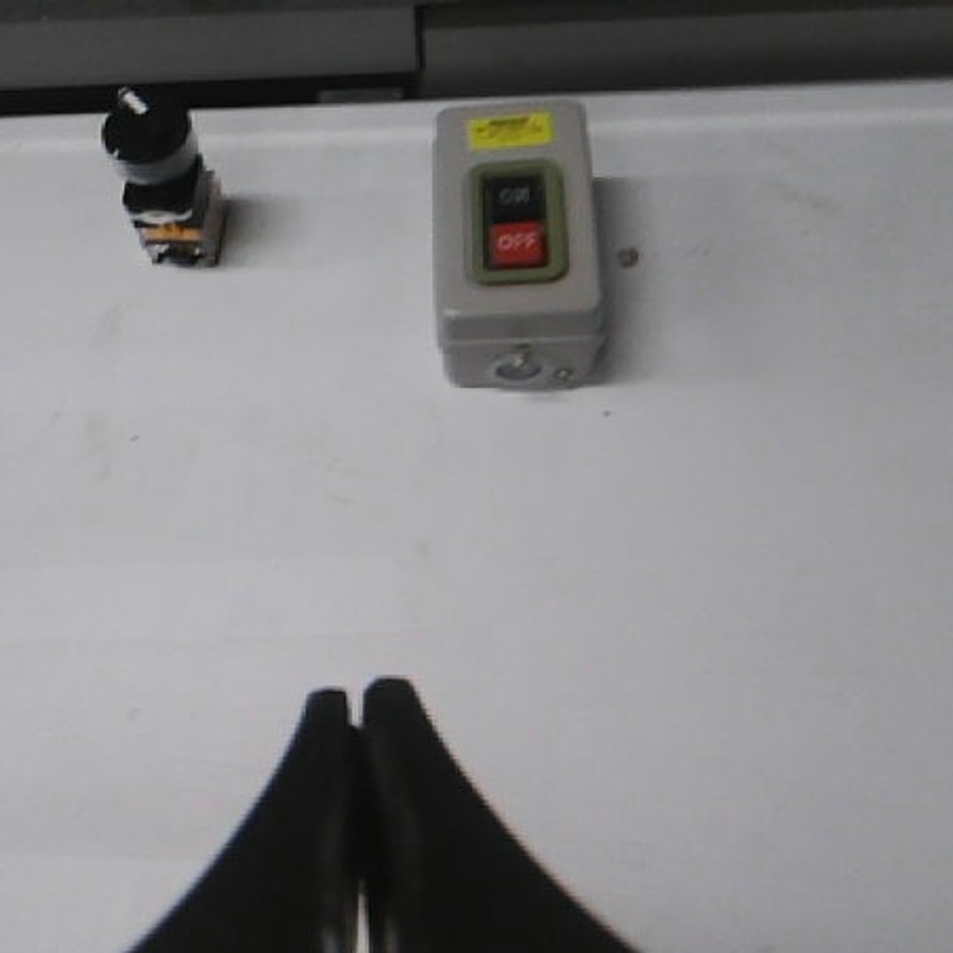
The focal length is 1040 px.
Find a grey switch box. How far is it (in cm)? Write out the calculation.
Pixel: (515, 220)
Edges: (504, 103), (525, 389)
Size in pixels = √((525 - 504)² + (389 - 103)²) = 287 px
Physical size ≈ 10.8 cm
Depth = focal length × physical size / size in pixels = 1040 × 10.8 / 287 = 39.1 cm
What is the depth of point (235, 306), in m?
0.430
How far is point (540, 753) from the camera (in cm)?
33.7
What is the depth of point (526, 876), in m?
0.076
